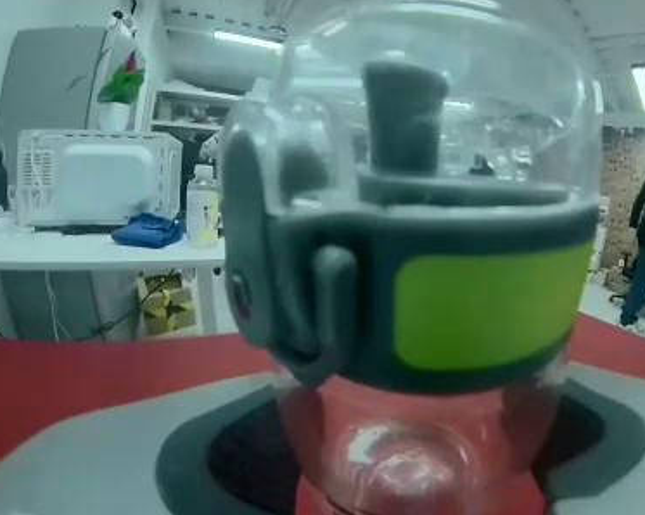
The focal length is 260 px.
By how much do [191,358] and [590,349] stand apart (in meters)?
0.597

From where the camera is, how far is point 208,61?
11.916 feet

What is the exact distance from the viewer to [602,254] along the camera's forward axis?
2493mm

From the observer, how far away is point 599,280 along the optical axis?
2.433 meters

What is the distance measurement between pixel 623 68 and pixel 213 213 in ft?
14.186

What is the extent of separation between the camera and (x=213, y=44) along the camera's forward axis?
3211 mm

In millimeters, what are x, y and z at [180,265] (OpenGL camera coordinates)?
(-303, -19, -563)

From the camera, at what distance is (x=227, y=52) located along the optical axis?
3437 millimetres

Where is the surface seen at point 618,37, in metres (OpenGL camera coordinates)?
(2.766, 2.307, -0.957)

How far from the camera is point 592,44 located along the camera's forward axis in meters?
1.269

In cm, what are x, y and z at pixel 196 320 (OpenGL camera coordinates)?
(-82.7, -40.5, -171.9)

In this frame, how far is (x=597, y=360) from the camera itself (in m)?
0.250

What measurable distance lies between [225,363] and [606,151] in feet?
16.794

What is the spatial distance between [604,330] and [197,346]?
68.8 centimetres

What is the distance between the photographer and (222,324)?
1757 millimetres

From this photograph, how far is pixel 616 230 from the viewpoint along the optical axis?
89.60 inches
